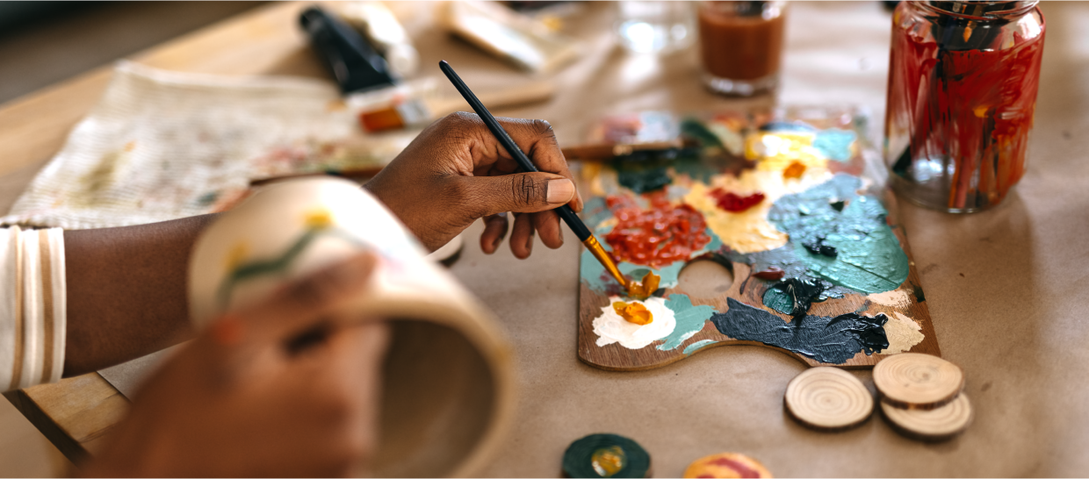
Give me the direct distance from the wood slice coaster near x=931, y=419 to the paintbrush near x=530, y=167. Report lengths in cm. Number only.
26.9

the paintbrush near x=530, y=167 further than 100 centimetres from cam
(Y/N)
N

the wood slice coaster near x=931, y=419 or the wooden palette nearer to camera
wood slice coaster

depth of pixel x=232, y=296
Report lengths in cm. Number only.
42.2

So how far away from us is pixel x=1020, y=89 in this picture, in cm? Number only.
60.7

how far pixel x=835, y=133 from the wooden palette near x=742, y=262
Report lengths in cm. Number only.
18.4

